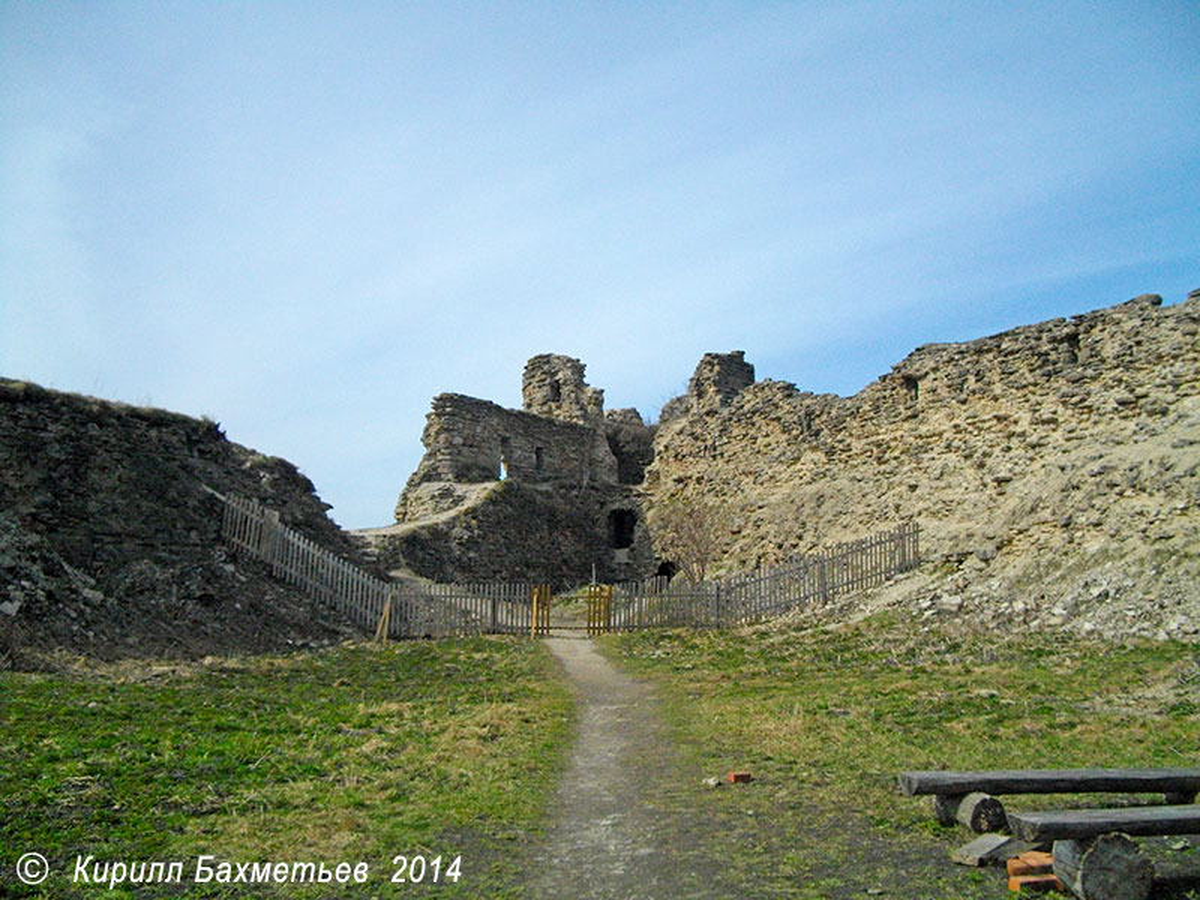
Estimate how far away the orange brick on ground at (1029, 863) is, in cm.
531.6
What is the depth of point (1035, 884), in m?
5.215
